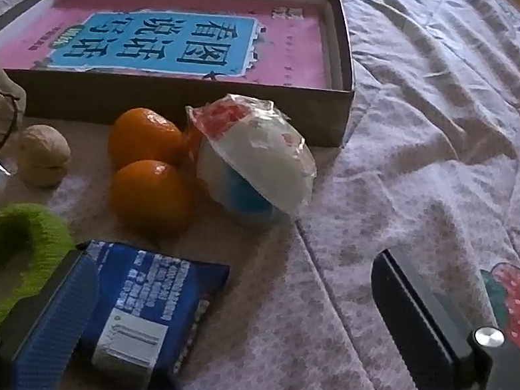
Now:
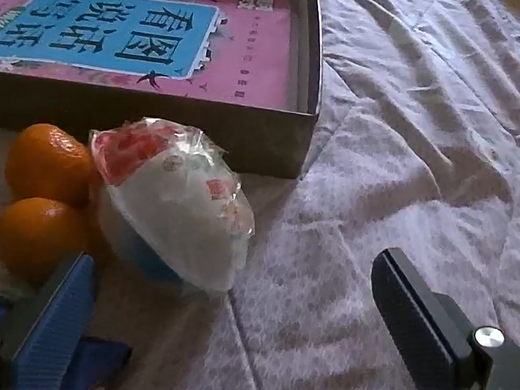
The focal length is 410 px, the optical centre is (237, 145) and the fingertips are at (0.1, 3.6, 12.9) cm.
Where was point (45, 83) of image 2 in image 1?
[127, 81]
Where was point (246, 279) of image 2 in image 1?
[310, 217]
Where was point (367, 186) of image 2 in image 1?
[397, 147]
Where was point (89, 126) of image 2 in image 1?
[183, 105]
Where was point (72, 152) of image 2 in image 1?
[166, 127]
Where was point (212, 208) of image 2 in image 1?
[288, 152]
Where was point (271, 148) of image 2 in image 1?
[318, 121]
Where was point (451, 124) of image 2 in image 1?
[461, 100]
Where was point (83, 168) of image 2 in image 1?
[176, 138]
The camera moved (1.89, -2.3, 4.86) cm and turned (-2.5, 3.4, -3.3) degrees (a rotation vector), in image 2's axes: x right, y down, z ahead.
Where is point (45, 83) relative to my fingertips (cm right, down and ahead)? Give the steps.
Same point in image 1: (127, 81)
Lens distortion: too large to triangulate
Depth by eye ≈ 17.7 cm
Right of the camera ≈ -9.1 cm
Down from the camera ≈ -2.9 cm
From the fingertips = (right, down, depth) − fingertips = (-9.1, -2.9, 17.7) − (0.1, 3.6, 12.9) = (-9.2, -6.5, 4.8) cm
Is that point where the fingertips would close? no
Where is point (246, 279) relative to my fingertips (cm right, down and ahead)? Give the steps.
Same point in image 1: (310, 217)
Lens distortion: small
Corrected for the turn = (310, 217) rotated by (2.5, -3.4, 3.3) degrees = (281, 201)
Shift in y = 201 − 279 = -78 px
Pixels from centre = 201 − 145 = 56 px
Depth = (focal length × move down − pixels from centre × move ahead) / shift = (410 × (-2.3) − 56 × 4.86) / (-78) = (-943 − 272.16) / (-78) = -1215.16 / (-78) = 15.6 cm
Right of the camera ≈ 0.3 cm
Down from the camera ≈ 5.3 cm
From the fingertips = (right, down, depth) − fingertips = (0.3, 5.3, 15.6) − (0.1, 3.6, 12.9) = (0.2, 1.7, 2.7) cm
Is that point where the fingertips would close? no
